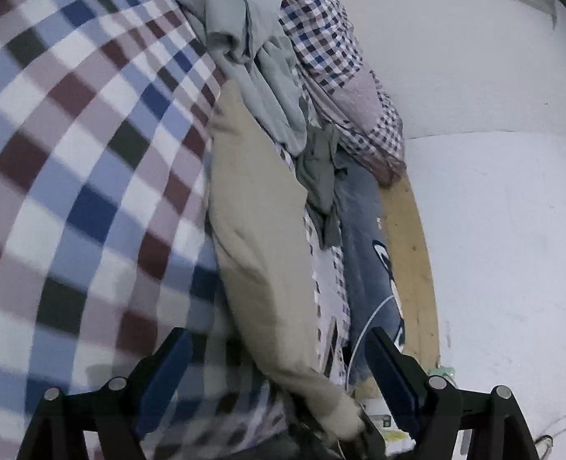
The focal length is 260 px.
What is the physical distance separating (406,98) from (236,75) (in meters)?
1.36

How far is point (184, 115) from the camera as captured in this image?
0.602ft

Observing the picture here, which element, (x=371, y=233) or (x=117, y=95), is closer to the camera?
(x=117, y=95)

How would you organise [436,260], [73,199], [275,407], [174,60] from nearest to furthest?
[73,199], [174,60], [275,407], [436,260]

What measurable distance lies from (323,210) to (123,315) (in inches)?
21.04

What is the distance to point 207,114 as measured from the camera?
0.23 metres

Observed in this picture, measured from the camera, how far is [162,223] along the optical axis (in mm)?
151

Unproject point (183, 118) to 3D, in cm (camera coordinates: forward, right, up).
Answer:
(18.1, -7.8, 9.1)

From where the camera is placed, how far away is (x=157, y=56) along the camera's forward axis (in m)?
0.17

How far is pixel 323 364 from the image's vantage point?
1.503ft

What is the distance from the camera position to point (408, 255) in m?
1.14

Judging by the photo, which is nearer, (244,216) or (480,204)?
(244,216)

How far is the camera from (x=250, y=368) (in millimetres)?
212

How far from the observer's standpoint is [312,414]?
6.19 inches

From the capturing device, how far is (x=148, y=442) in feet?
0.33

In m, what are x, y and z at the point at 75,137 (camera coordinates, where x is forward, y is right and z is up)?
(0.094, -0.105, 0.052)

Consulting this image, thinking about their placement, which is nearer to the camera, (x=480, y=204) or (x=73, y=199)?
(x=73, y=199)

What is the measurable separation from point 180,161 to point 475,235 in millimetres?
1410

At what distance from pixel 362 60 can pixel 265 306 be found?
1.03 meters

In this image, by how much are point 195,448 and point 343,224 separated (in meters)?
0.90

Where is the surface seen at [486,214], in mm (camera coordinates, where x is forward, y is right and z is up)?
(1094, 1128, 128)

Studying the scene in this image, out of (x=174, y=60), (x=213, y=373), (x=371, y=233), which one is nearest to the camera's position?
(x=213, y=373)

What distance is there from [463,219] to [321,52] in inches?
42.51
